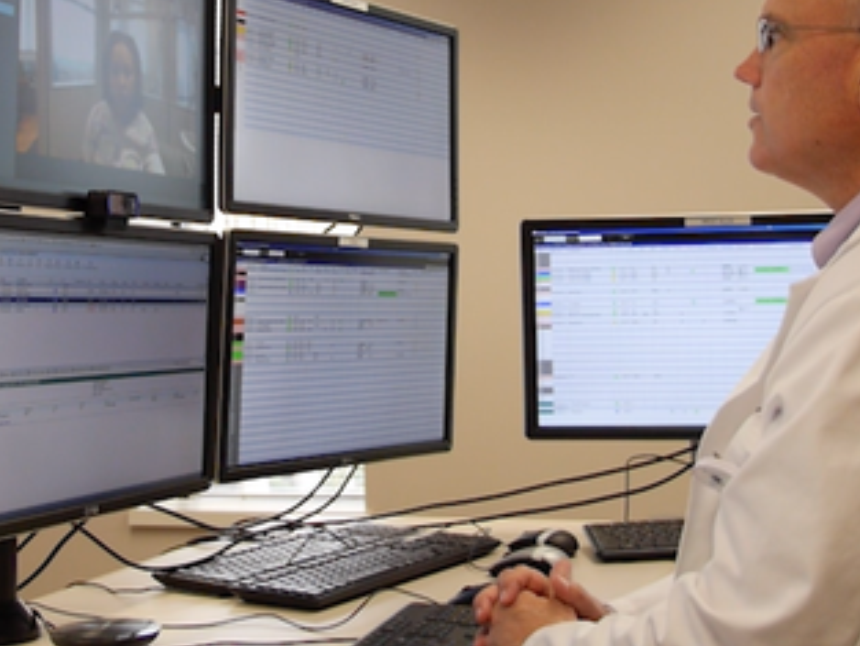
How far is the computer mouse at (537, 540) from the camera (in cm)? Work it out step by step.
Edges: (510, 541), (579, 547)
Actual span ≈ 10.5 cm
Apparent span = √((579 − 510)² + (547 − 541)²) = 69 px
Focal length ≈ 1290 px
Depth = focal length × actual span ÷ apparent span = 1290 × 10.5 ÷ 69 = 196.3 cm
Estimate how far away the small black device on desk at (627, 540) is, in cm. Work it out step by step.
Edges: (585, 533), (682, 529)
Actual span ≈ 14.7 cm
Apparent span = √((682 − 585)² + (533 − 529)²) = 97 px
Depth = focal length × actual span ÷ apparent span = 1290 × 14.7 ÷ 97 = 195.5 cm
